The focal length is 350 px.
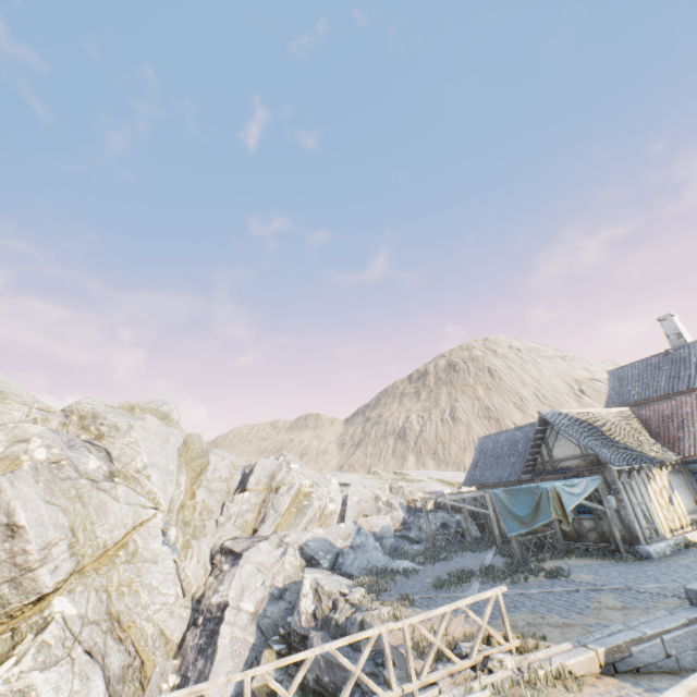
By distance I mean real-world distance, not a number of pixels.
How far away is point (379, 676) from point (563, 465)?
1276 cm

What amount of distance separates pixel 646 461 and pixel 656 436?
14.1ft

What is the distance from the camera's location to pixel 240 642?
14.9m

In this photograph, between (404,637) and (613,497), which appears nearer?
(404,637)

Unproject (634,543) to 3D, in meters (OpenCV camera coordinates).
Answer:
(11.73, 8.02, 14.30)

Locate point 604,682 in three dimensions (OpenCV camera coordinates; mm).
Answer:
(4930, 6417, 6699)

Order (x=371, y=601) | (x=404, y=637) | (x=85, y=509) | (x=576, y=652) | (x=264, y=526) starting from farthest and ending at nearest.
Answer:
(x=264, y=526), (x=85, y=509), (x=371, y=601), (x=576, y=652), (x=404, y=637)

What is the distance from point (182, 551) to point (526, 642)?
1671 cm

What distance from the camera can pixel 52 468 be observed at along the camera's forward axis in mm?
16484

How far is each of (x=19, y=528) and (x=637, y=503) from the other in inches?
1005

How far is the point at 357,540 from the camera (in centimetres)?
2028

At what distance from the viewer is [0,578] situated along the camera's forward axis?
13.0 m

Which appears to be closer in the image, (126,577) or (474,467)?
(126,577)

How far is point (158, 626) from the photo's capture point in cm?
1544

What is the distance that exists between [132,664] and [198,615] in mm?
2900

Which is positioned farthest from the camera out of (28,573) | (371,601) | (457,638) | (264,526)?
(264,526)

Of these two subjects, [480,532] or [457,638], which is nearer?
[457,638]

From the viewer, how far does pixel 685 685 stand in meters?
3.79

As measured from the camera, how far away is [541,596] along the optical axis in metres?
11.2

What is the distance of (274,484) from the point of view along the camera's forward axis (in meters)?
24.0

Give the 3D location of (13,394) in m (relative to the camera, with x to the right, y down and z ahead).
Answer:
(-19.65, 2.72, 20.45)

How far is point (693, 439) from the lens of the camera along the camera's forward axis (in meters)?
16.9

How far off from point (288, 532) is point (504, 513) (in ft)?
38.8
